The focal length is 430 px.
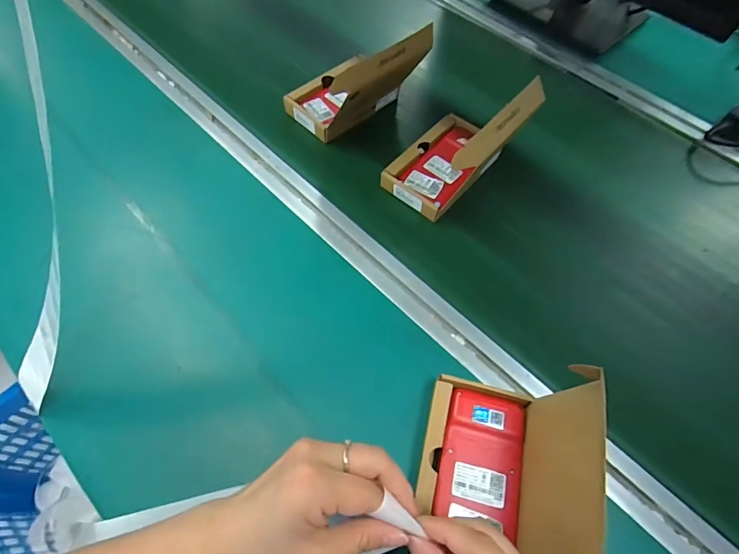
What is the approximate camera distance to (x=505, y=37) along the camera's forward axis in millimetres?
672

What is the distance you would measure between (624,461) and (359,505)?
260mm

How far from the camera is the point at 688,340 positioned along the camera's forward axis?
1.521 ft

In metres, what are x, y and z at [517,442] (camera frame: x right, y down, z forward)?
(0.118, 0.133, 0.350)

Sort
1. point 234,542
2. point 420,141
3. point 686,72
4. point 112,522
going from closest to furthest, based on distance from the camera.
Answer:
1. point 234,542
2. point 112,522
3. point 420,141
4. point 686,72

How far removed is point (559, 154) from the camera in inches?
22.94

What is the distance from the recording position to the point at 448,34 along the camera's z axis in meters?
0.730

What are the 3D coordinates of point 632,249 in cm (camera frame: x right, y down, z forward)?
(32.1, -3.3, 54.0)

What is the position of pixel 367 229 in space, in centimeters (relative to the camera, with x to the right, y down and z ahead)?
(-0.3, -5.3, 48.0)

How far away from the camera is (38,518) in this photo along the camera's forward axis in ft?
2.559

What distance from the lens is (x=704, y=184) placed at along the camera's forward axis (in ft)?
1.817

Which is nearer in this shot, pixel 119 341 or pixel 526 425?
pixel 526 425

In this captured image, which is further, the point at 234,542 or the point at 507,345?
the point at 507,345

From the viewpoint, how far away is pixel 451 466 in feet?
1.116

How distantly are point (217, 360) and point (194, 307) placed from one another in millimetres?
60

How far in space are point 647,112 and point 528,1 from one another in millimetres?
263

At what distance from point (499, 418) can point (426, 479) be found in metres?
0.079

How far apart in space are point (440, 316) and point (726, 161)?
0.426 meters

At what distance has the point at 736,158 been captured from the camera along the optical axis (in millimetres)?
549

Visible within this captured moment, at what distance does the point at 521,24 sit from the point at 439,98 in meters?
0.161

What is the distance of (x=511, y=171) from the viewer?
610 millimetres

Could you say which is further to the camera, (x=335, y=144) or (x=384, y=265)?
(x=335, y=144)

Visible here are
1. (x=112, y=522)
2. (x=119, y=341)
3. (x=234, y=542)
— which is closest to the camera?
(x=234, y=542)
